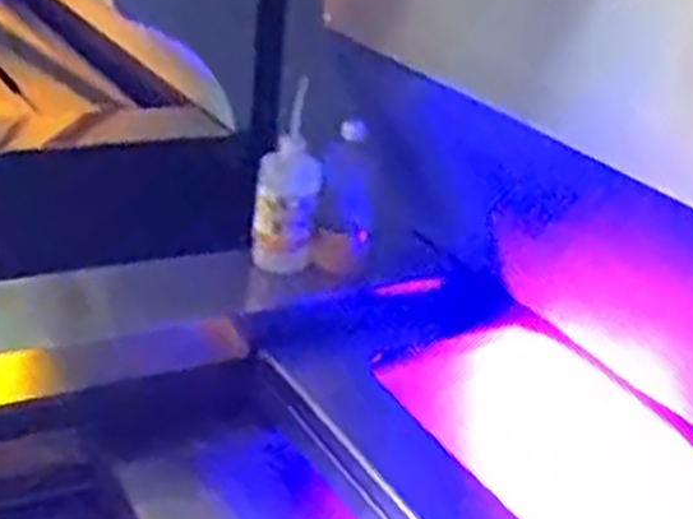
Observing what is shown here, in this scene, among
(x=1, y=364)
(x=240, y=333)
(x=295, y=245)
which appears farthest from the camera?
(x=295, y=245)

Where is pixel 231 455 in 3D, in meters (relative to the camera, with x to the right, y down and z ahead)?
(-0.126, 0.216, 1.113)

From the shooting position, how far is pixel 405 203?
1.30m

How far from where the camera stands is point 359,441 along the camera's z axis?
1.23 m

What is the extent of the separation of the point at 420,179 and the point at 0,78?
77.4 centimetres

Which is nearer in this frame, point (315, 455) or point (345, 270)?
point (315, 455)

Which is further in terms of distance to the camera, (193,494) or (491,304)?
(491,304)

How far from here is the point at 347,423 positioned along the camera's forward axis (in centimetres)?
122.9

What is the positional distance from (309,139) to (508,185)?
25.8cm

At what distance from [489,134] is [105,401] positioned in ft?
1.84

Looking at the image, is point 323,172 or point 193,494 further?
point 323,172

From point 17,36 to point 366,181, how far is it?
0.73m

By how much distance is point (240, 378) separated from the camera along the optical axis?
1110mm

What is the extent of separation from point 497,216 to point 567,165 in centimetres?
11.2

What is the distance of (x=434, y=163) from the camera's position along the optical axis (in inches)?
50.59

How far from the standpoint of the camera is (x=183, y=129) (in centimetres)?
176.0

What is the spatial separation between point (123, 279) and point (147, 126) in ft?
1.90

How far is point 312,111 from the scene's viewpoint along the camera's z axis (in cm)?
123.2

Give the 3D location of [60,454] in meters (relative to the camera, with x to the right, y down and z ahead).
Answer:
(-0.317, 0.217, 1.123)

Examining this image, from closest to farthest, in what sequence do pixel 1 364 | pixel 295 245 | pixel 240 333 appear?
pixel 1 364, pixel 240 333, pixel 295 245

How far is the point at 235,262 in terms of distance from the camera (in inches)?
50.63

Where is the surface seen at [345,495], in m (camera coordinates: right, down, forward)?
(-0.002, 0.263, 1.130)

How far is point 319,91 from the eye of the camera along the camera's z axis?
1234 mm
